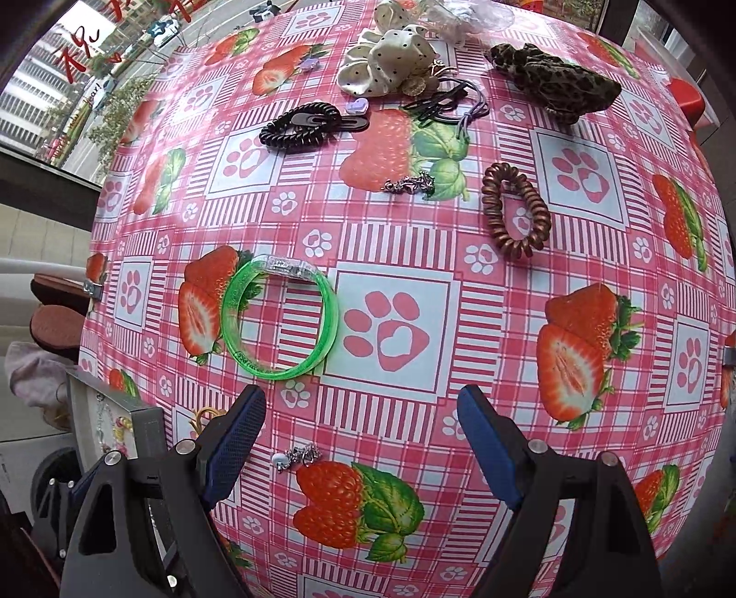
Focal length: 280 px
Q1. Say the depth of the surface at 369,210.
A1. 6.6in.

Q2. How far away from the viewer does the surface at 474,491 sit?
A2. 5.4in.

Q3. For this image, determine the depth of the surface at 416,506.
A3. 5.7in.

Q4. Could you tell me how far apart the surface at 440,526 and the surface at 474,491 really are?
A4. 1.3in.

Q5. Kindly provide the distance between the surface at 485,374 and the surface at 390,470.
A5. 3.1in.

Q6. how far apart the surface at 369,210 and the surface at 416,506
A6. 7.4in.

